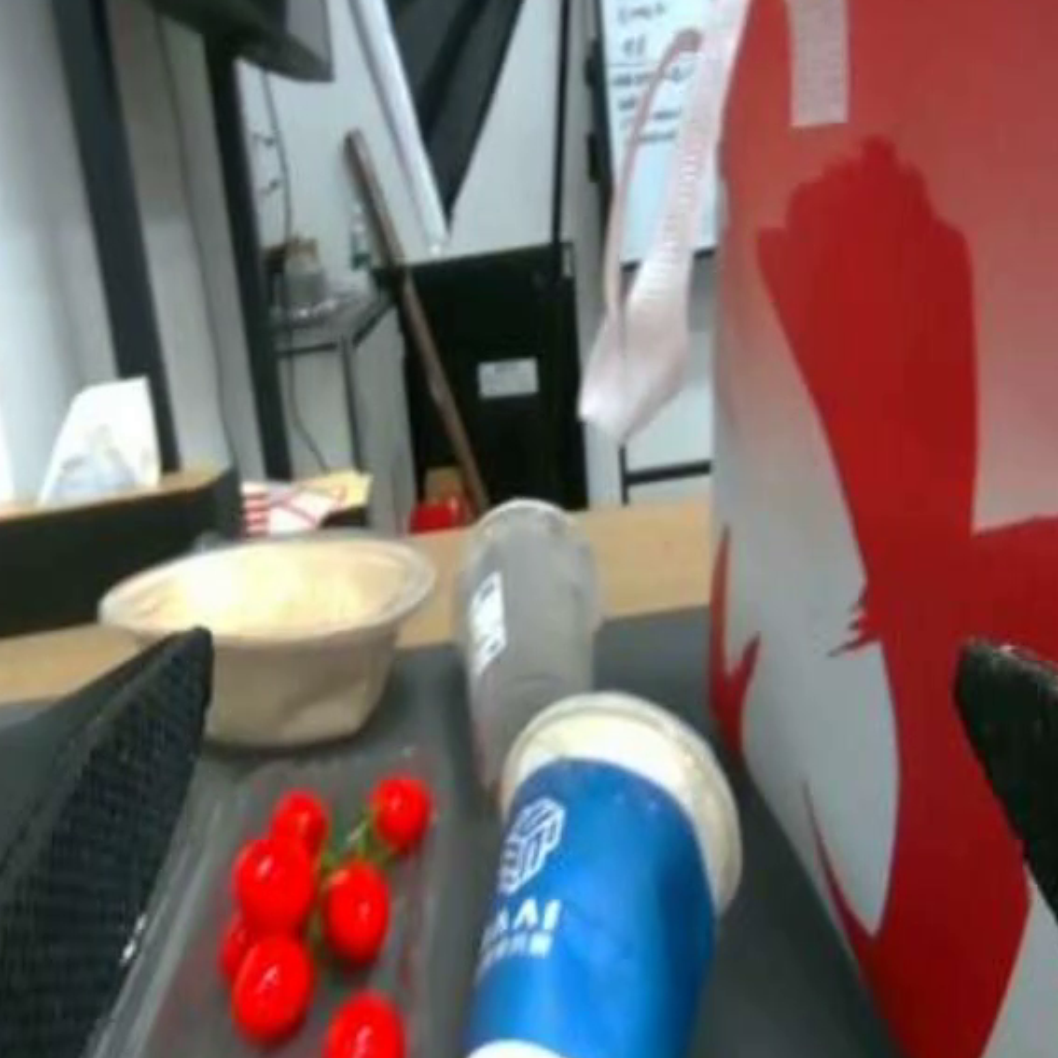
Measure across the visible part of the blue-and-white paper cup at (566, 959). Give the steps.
Real size: about 7.7 cm
Edges: (480, 946), (708, 983)
Apparent size = sqrt((708 - 480)^2 + (983 - 946)^2) = 231 px
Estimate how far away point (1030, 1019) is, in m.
0.218
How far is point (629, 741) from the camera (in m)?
0.312
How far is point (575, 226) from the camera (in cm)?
244.2
